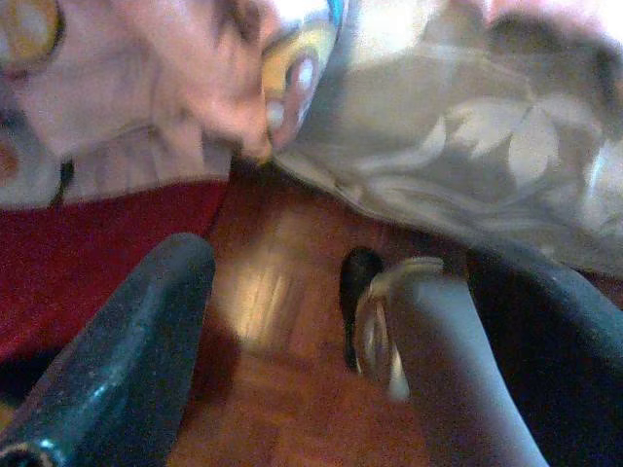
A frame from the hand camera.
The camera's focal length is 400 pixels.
<question>How far back from the lens is the surface at (147, 82)?
[1] 290 millimeters
[2] 441 millimeters
[3] 191 millimeters</question>
<answer>3</answer>
<question>closer one? the surface at (388, 22) / the surface at (544, 228)
[1] the surface at (388, 22)
[2] the surface at (544, 228)</question>
<answer>1</answer>
<question>Find out if the surface at (283, 125) is farther than 97 millimeters from the camera
[1] Yes
[2] No</question>
<answer>1</answer>
<question>Give the depth of the surface at (435, 75) relative to the camera.
[1] 209 millimeters
[2] 403 millimeters</question>
<answer>1</answer>
<question>I want to know how far the surface at (549, 112) is from the camera.
[1] 337 millimeters
[2] 209 millimeters</question>
<answer>2</answer>
<question>how far apart the surface at (283, 125) and the surface at (51, 41)
[1] 19 millimeters
[2] 62 millimeters
[3] 34 millimeters
[4] 113 millimeters</question>
<answer>4</answer>
<question>What is the direct line distance between the surface at (435, 75) and the surface at (544, 228)?
[1] 81 millimeters
[2] 115 millimeters
[3] 165 millimeters
[4] 56 millimeters</question>
<answer>3</answer>
